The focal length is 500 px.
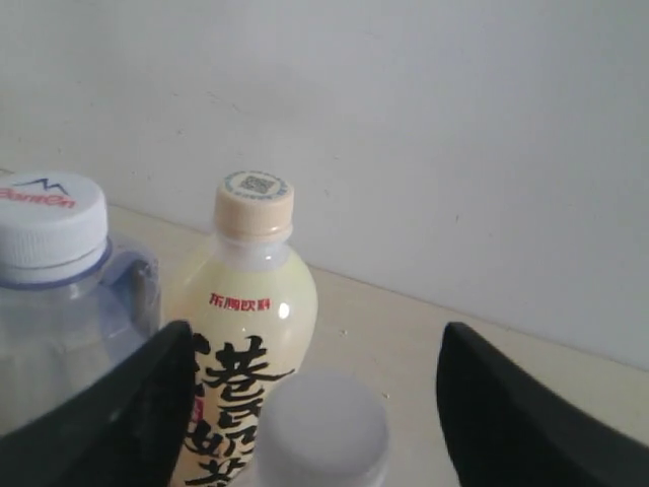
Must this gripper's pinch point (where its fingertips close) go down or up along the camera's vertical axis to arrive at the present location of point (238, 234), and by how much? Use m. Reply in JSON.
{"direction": "up", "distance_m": 0.027}

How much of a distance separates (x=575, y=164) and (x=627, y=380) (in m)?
0.200

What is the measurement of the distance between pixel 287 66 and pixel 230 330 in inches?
12.41

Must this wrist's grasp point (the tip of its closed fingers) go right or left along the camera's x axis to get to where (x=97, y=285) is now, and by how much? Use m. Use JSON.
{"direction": "left", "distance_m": 0.064}

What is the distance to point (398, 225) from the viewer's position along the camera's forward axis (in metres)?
0.483

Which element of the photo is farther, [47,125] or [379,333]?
[47,125]

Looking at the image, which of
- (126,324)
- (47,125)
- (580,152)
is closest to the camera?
(126,324)

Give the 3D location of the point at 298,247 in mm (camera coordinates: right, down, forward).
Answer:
(-26, 26, 527)

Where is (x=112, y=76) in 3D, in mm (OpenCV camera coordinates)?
(-210, -145, 500)

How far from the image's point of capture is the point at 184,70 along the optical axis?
476 millimetres

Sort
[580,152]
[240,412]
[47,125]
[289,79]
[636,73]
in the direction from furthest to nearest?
1. [47,125]
2. [289,79]
3. [580,152]
4. [636,73]
5. [240,412]

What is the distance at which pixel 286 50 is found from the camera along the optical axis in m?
0.439

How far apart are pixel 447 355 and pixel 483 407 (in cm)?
2.0

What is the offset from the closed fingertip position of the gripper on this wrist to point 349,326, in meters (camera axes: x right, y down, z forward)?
(0.024, 0.062, 0.332)

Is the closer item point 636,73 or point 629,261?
point 636,73

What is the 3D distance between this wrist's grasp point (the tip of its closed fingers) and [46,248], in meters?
0.075

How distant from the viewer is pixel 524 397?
0.084 metres

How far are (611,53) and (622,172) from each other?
0.094 metres

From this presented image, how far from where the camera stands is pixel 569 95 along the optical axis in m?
0.390

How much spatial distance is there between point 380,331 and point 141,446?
0.383 meters

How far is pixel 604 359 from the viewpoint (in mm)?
469

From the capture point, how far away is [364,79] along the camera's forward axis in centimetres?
43.1

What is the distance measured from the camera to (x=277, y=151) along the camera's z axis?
0.485m

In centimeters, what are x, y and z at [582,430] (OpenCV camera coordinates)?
(3.8, 3.1, 7.4)

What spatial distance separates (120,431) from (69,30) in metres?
0.517

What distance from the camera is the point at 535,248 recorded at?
0.452m

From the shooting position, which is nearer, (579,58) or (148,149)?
(579,58)
